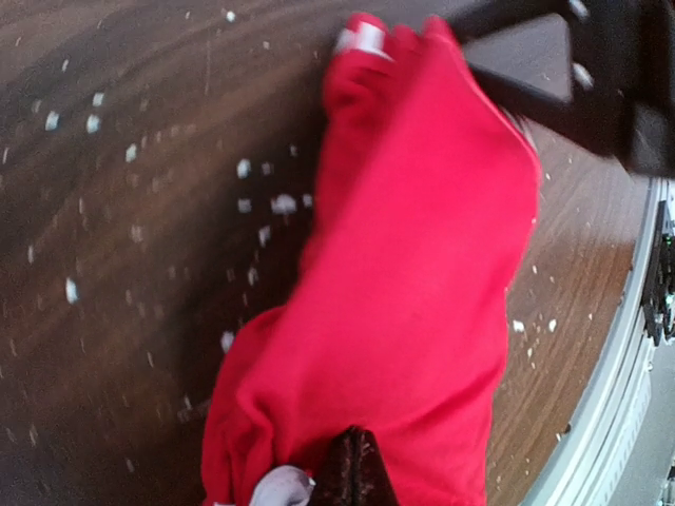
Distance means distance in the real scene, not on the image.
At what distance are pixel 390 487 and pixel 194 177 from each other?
0.09 meters

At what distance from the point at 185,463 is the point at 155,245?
0.06 m

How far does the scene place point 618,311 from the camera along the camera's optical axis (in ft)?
0.74

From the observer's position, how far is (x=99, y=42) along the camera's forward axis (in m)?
0.07

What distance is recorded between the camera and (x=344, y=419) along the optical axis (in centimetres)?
9.0

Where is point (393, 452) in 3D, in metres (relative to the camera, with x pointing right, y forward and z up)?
(0.014, 0.097, -0.058)

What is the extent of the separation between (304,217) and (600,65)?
0.320 ft

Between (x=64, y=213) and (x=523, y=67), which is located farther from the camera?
(x=523, y=67)

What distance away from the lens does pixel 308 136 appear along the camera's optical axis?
0.10 metres

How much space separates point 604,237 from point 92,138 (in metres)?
0.28

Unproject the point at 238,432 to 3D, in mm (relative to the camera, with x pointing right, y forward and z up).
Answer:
(-26, 76, -41)

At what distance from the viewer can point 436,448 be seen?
0.342ft

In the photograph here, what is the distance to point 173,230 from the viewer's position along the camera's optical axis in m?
0.08

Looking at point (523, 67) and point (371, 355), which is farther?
point (523, 67)

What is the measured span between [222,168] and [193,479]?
0.08 m

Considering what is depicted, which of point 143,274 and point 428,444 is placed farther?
point 428,444

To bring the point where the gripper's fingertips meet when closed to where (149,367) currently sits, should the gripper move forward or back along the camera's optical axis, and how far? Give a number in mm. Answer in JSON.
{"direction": "back", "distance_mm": 19}

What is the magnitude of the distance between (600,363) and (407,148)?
227mm

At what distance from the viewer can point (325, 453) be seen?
0.280 ft

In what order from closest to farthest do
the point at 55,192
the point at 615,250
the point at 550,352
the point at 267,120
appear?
the point at 55,192, the point at 267,120, the point at 550,352, the point at 615,250

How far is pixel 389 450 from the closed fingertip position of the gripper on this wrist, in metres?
0.01

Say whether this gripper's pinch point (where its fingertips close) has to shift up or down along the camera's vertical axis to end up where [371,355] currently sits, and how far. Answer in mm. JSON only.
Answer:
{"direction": "up", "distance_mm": 27}

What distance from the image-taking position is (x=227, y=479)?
0.07m

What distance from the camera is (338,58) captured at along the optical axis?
107 mm

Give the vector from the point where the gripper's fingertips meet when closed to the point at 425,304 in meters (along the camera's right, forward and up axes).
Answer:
(0.023, 0.011, 0.040)

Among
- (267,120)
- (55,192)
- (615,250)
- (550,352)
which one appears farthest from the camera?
(615,250)

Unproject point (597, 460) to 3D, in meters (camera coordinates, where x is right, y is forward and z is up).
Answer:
(0.187, 0.191, -0.147)
